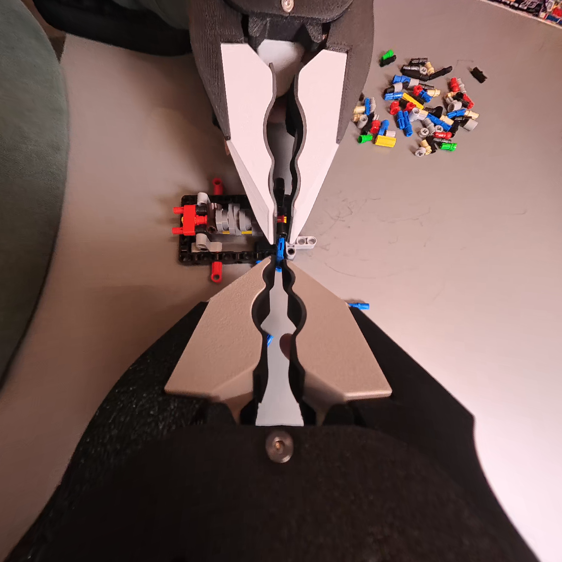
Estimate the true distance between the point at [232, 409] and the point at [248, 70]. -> Roughly 15.3 centimetres in a straight line.
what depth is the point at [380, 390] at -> About 6.4 centimetres from the camera.
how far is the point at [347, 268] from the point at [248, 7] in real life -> Roughly 15.7 centimetres.
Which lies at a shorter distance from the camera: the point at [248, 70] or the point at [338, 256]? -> It looks like the point at [248, 70] is nearer.
